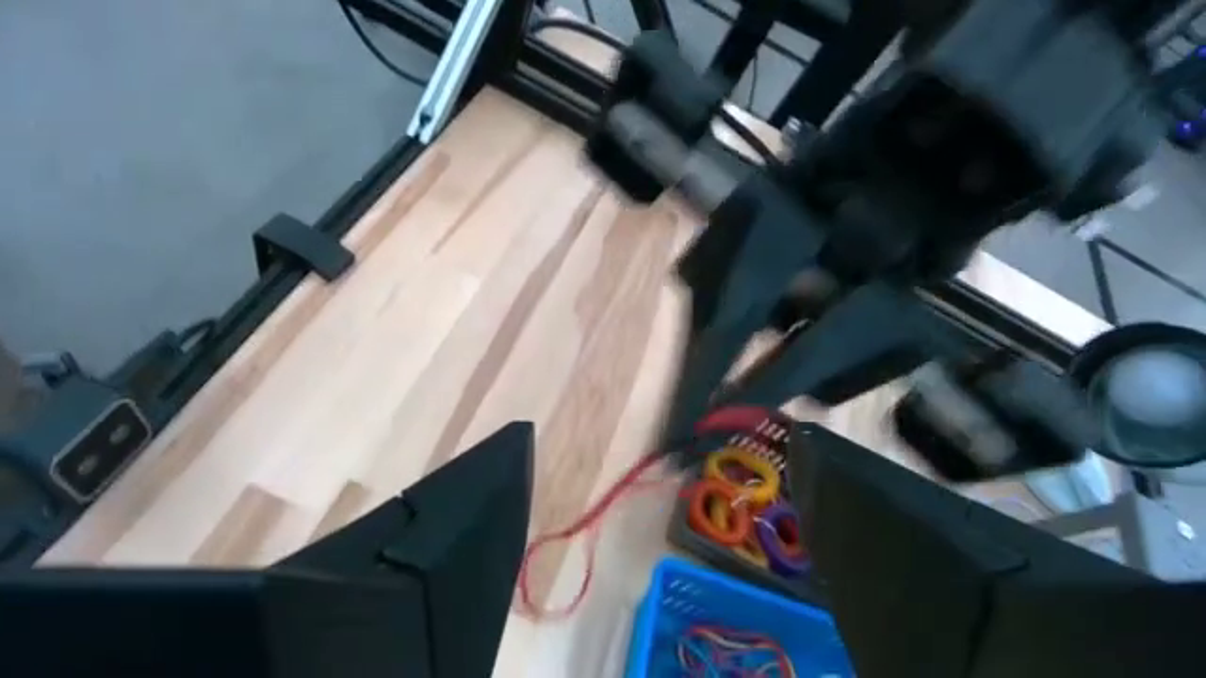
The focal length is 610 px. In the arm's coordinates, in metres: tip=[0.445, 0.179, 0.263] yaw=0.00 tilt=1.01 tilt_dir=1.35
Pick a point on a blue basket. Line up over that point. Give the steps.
Blue basket: pixel (698, 596)
Where the gripper would land: (448, 657)
Error right in the picture ≈ 0.131 m
Error up in the picture ≈ 0.034 m
Picture right, in the arm's axes = (cos(yaw), sin(yaw)) = (cos(0.00), sin(0.00)) = (1.000, 0.000)
Picture up, in the arm's axes = (-sin(yaw), cos(yaw)) = (0.000, 1.000)
Move = error right × picture right + error up × picture up = 0.131 × (1.000, 0.000) + 0.034 × (0.000, 1.000) = (0.131, 0.034) m
Goal = tip + move = (0.445, 0.179) + (0.131, 0.034) = (0.576, 0.213) m
Length of the move = √(0.131² + 0.034²) = 0.135 m
Already lined up (within 0.02 m)? 0.135 ≥ 0.02, so no
